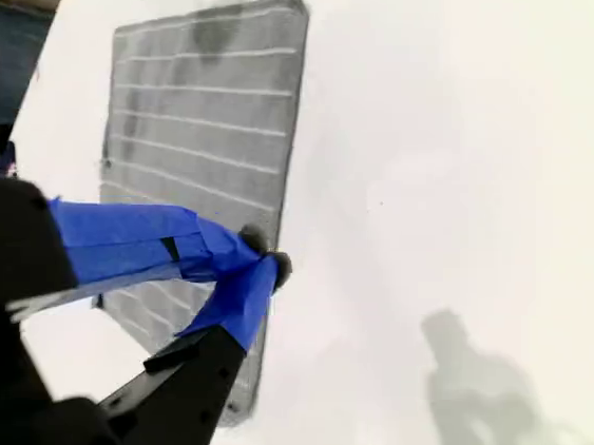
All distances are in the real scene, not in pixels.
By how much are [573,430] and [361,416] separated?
0.10m

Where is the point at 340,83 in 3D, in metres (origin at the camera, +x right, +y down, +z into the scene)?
(0.022, -0.069, 0.236)

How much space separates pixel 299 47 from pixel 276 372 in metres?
0.19

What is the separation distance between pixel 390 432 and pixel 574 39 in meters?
0.18

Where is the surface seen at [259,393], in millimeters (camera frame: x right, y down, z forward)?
(-24, 107, 300)

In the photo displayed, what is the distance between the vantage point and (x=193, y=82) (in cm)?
33.2

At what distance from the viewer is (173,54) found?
35.1cm

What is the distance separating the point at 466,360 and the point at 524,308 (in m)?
0.04

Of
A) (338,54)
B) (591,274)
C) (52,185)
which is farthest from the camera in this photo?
(52,185)

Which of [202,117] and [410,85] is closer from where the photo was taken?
[410,85]

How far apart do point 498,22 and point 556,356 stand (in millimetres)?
127

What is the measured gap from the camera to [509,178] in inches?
7.12

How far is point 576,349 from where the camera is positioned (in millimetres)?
170

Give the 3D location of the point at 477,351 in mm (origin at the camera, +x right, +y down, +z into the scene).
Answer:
(74, 53, 197)

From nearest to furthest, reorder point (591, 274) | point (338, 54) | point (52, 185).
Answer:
point (591, 274), point (338, 54), point (52, 185)

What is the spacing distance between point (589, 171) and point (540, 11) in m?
0.06

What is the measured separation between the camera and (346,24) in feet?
0.76

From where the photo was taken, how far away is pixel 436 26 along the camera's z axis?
199 millimetres

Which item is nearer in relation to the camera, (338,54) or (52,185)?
(338,54)

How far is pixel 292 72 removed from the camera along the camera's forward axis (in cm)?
25.9

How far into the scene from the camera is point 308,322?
26.8 centimetres

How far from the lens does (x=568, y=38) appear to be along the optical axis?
16.5 cm
